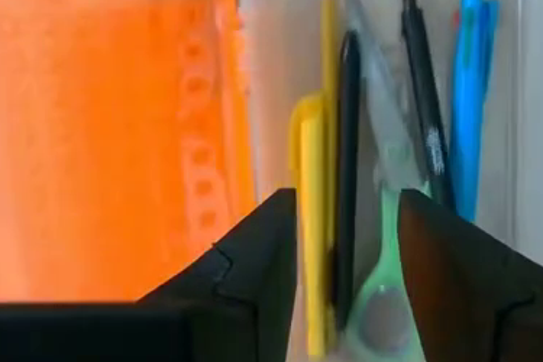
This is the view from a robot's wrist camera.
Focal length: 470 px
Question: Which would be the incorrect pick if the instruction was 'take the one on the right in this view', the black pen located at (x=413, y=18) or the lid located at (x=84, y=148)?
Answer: the lid

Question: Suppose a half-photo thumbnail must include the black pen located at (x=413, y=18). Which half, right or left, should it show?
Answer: right

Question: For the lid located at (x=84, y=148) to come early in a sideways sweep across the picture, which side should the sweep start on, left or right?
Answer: left

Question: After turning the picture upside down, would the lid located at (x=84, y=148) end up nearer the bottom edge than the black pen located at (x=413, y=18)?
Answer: no

